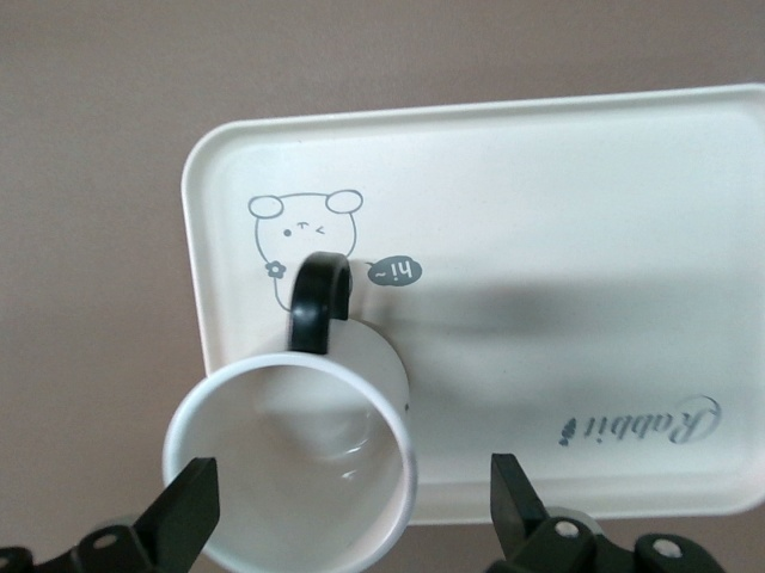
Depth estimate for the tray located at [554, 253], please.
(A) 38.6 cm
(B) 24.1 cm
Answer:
B
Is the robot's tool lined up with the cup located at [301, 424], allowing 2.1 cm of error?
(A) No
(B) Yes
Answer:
A
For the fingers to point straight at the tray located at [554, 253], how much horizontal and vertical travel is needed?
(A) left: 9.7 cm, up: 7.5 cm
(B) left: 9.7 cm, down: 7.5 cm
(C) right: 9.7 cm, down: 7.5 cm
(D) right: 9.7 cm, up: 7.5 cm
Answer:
D
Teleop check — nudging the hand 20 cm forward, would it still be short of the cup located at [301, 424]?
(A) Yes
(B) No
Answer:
B
